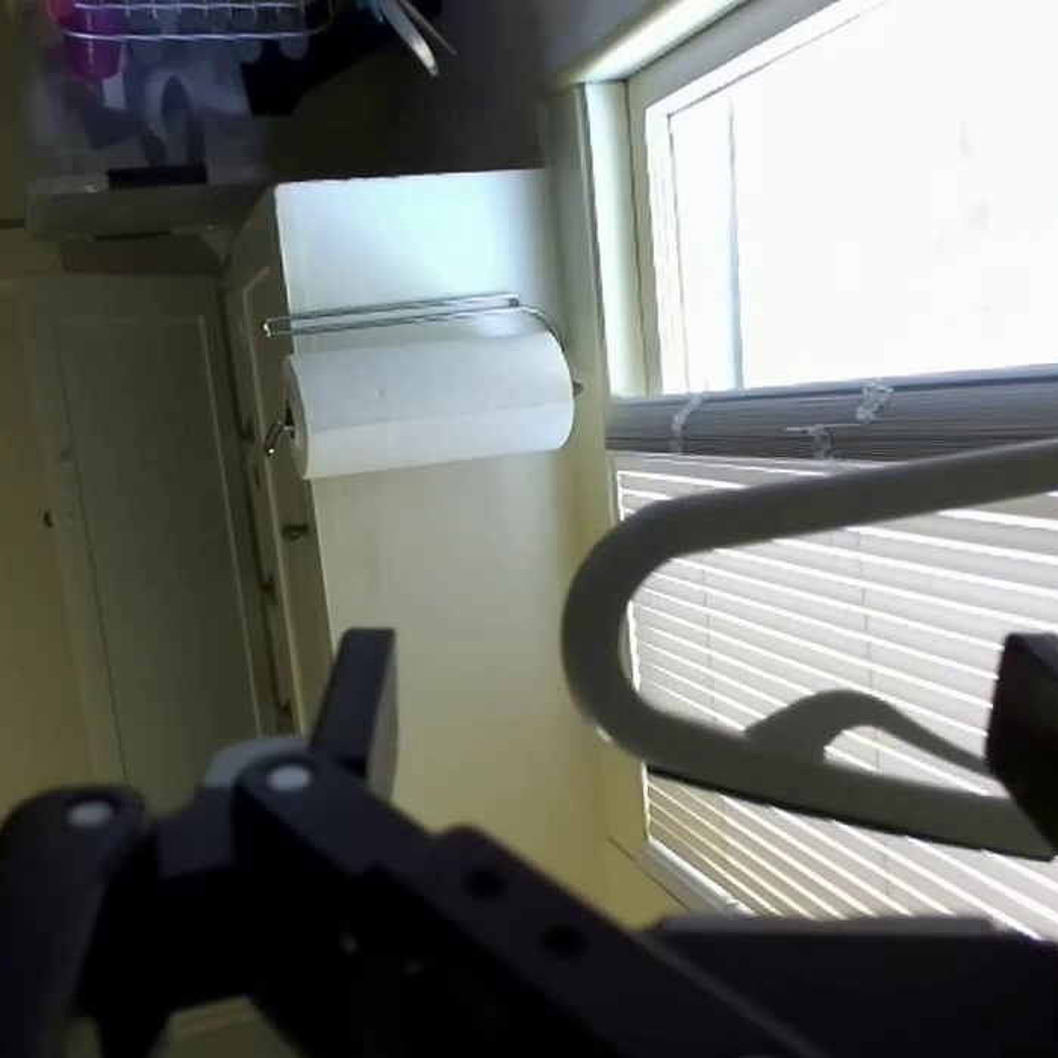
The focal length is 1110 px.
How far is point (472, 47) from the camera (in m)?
1.453
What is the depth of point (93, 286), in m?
1.916
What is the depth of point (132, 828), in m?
0.106
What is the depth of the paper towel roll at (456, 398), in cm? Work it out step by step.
Actual size: about 30.1 cm
Opposite edges: (292, 417), (570, 386)
Size in the image = sqrt((570 - 292)^2 + (417 - 386)^2) = 280 px
Depth = focal length * actual size / size in the image = 1110 * 30.1 / 280 = 119.3 cm
